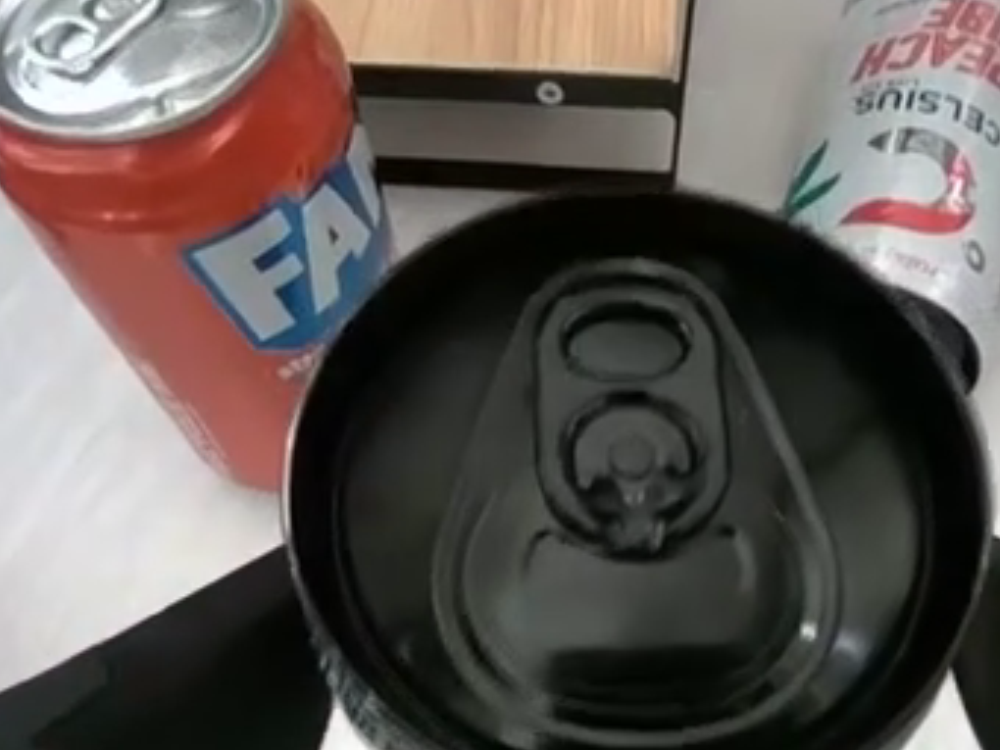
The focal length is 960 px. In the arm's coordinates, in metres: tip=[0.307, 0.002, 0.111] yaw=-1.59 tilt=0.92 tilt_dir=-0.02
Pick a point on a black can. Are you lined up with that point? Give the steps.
Black can: at (627, 498)
Spot straight below the gripper: (637, 568)
Gap right in the image ≈ -0.004 m
Gap up in the image ≈ -0.007 m (as if seen from straight overhead; perspective puts the point's pixel above the landing spot)
Image right, in the arm's axes = (cos(yaw), sin(yaw)) = (cos(-1.59), sin(-1.59)) = (-0.019, -1.000)
Image up, in the arm's axes = (-sin(yaw), cos(yaw)) = (1.000, -0.019)
Move = gap right * image right + gap up * image up = -0.004 * (-0.019, -1.000) + (-0.007) * (1.000, -0.019) = (-0.007, 0.004) m
Goal = tip + move = (0.307, 0.002) + (-0.007, 0.004) = (0.300, 0.006) m
Length of the move = sqrt((-0.007)^2 + 0.004^2) = 0.008 m
Lined up (within 0.02 m)? 0.008 < 0.02, so yes
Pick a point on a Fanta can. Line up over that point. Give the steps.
Fanta can: at (175, 157)
Spot straight below the gripper: (637, 568)
Gap right in the image ≈ -0.065 m
Gap up in the image ≈ 0.063 m
Image right, in the arm's axes = (cos(yaw), sin(yaw)) = (cos(-1.59), sin(-1.59)) = (-0.019, -1.000)
Image up, in the arm's axes = (-sin(yaw), cos(yaw)) = (1.000, -0.019)
Move = gap right * image right + gap up * image up = -0.065 * (-0.019, -1.000) + 0.063 * (1.000, -0.019) = (0.064, 0.064) m
Goal = tip + move = (0.307, 0.002) + (0.064, 0.064) = (0.371, 0.066) m
Length of the move = sqrt(0.064^2 + 0.064^2) = 0.091 m
Already lined up (within 0.02 m)? 0.091 >= 0.02, so no
